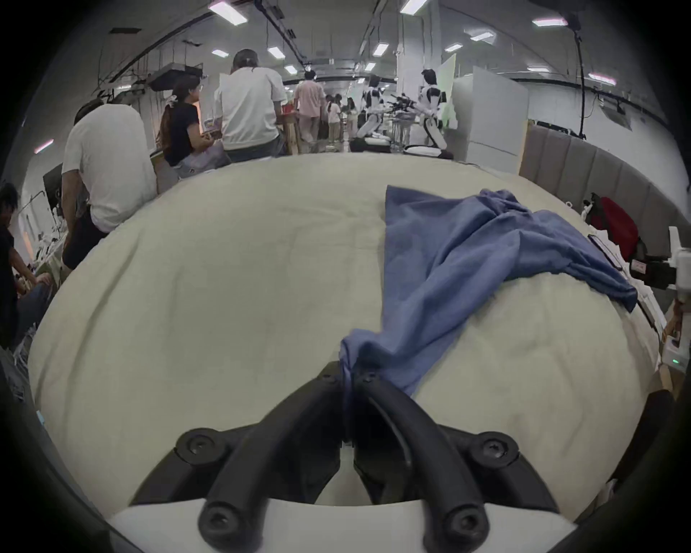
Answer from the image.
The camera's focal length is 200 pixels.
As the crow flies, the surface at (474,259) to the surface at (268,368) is 7.5 inches.
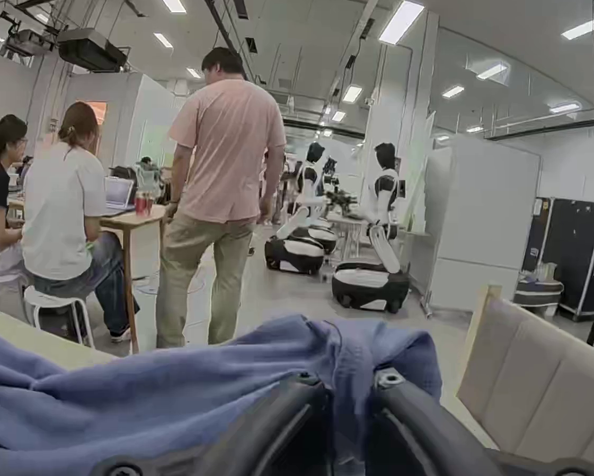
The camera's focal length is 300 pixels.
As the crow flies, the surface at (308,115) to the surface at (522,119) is 223.7 inches.
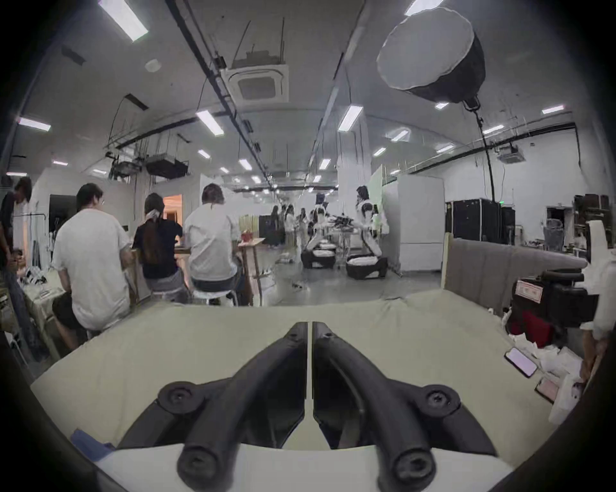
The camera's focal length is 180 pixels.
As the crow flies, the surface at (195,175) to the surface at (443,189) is 298.1 inches.
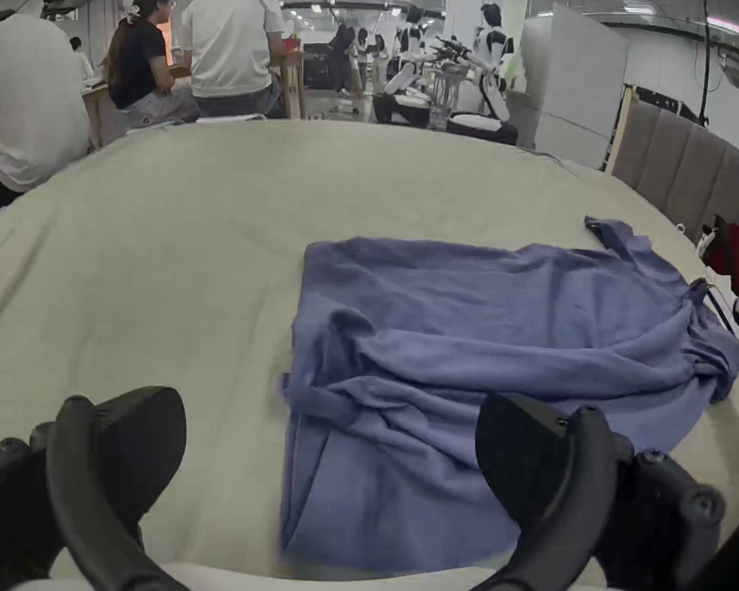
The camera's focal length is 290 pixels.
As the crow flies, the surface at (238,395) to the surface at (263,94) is 50.6 inches.
